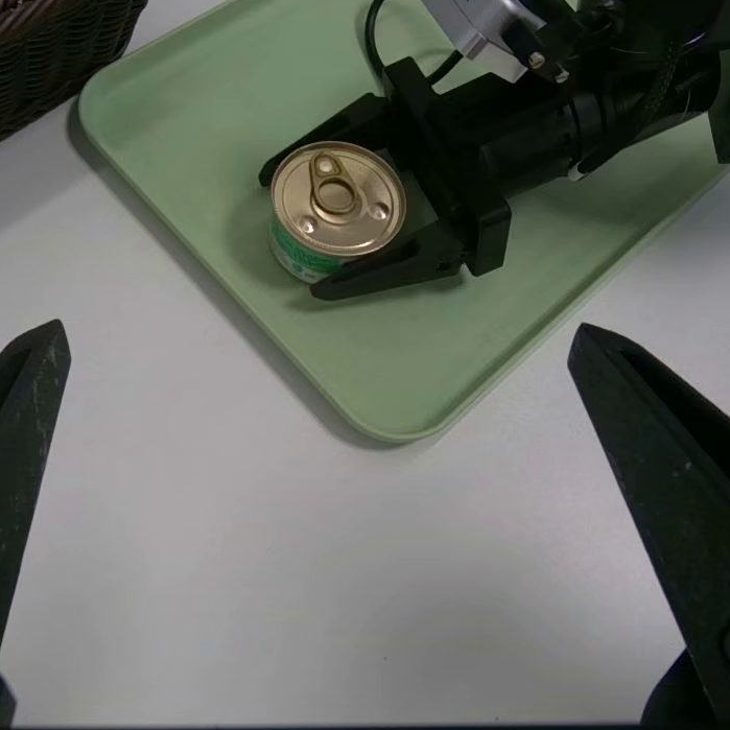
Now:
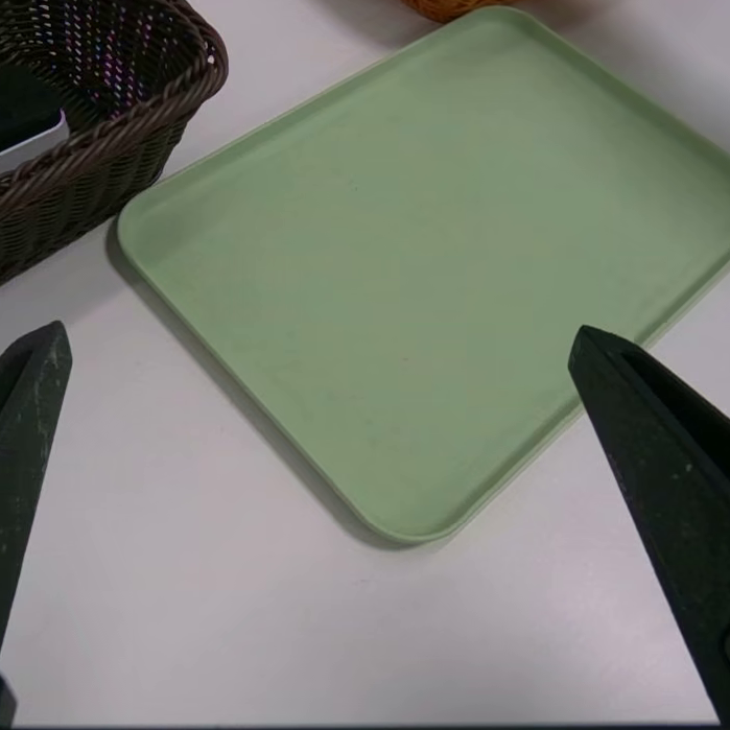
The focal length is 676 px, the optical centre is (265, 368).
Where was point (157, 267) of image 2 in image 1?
[124, 151]
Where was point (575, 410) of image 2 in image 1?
[573, 305]
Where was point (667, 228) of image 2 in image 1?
hidden
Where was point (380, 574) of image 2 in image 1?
[364, 475]
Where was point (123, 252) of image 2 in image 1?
[86, 134]
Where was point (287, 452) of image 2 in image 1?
[266, 349]
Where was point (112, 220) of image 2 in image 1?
[73, 99]
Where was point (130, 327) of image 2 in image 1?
[95, 216]
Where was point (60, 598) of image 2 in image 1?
hidden
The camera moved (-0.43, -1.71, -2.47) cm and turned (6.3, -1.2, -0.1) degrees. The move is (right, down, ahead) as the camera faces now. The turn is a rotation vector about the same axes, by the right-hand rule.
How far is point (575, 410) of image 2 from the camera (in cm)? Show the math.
Same point in image 1: (573, 305)
Lens distortion: small
With the camera's turn undone = (573, 305) rotated by (-6.3, 1.2, 0.1) degrees = (589, 380)
Shift in y = 380 - 410 = -30 px
Pixels from centre = 380 - 368 = 12 px
Depth = (focal length * move down - pixels from centre * move ahead) / shift = (676 * (-1.71) - 12 * (-2.47)) / (-30) = (-1155.96 - (-29.64)) / (-30) = -1126.32 / (-30) = 37.5 cm
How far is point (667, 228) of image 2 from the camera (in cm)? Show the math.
Same point in image 1: hidden, so can't triangulate
Depth by eye ≈ 44.3 cm
